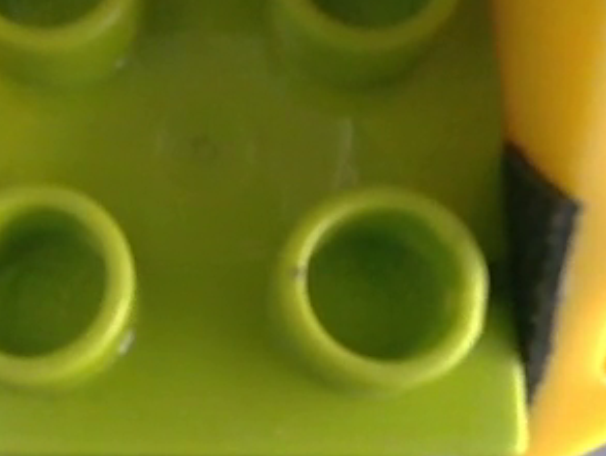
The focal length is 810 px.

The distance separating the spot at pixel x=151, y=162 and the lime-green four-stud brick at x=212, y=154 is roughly 0.1 inches.
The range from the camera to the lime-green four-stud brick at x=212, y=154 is 1.6 inches.
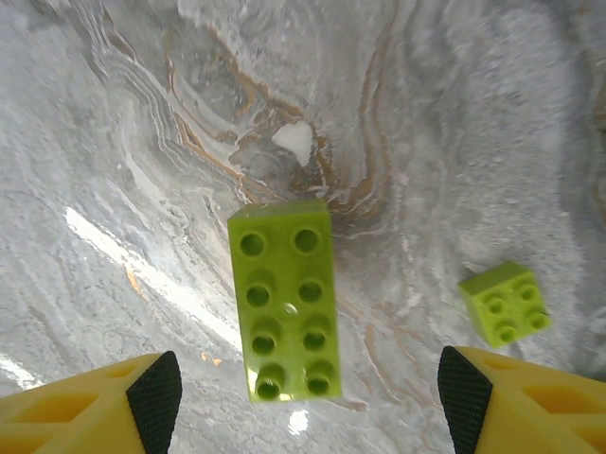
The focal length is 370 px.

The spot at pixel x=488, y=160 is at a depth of 7.3 inches.
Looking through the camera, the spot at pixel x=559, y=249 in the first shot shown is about 1.6 inches away.
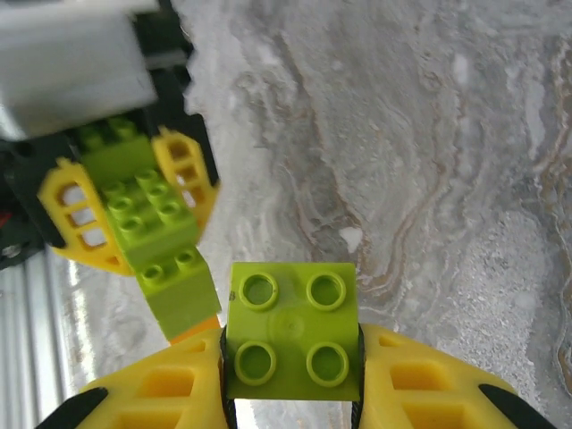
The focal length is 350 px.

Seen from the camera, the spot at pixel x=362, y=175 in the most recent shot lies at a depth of 11.9 inches.
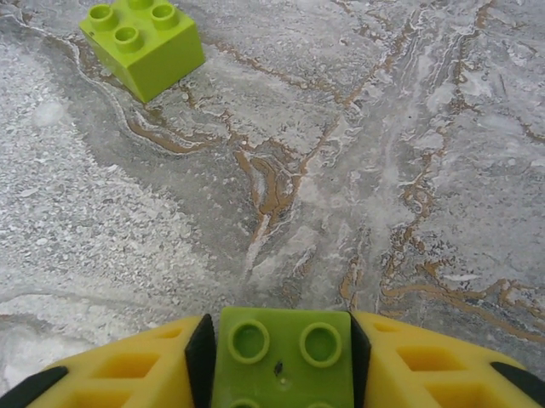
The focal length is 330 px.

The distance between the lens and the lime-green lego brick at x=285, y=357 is 3.0 inches.
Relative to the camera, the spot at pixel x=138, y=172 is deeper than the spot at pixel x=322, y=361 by 1.7 inches.
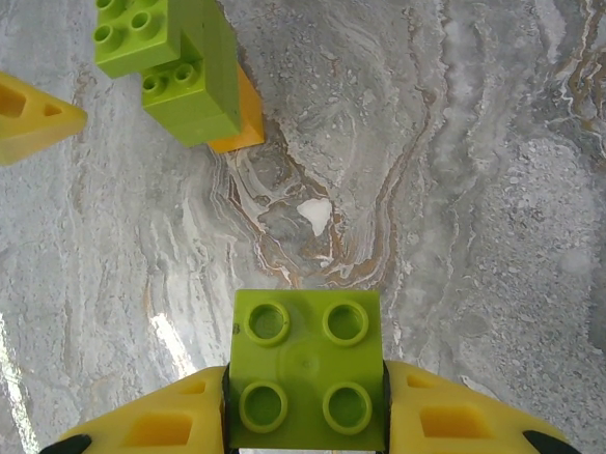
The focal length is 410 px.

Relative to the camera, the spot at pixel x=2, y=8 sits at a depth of 14.2 inches.
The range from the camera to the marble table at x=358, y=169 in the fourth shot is 4.6 inches.
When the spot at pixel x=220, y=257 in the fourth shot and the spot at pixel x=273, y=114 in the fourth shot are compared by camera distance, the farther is the spot at pixel x=273, y=114 in the fourth shot.
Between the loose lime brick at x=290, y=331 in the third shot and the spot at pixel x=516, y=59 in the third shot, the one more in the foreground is the loose lime brick at x=290, y=331 in the third shot.
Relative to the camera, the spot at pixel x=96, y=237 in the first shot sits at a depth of 1.4 inches.
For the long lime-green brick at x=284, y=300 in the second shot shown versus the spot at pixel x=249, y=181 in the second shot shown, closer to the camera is the long lime-green brick at x=284, y=300 in the second shot shown.
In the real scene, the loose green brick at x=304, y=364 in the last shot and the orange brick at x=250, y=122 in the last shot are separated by 6.7 inches, point to point.
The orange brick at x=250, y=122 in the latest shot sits 8.9 inches from the camera.
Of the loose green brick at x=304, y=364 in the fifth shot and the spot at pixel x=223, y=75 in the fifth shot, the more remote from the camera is the spot at pixel x=223, y=75 in the fifth shot.
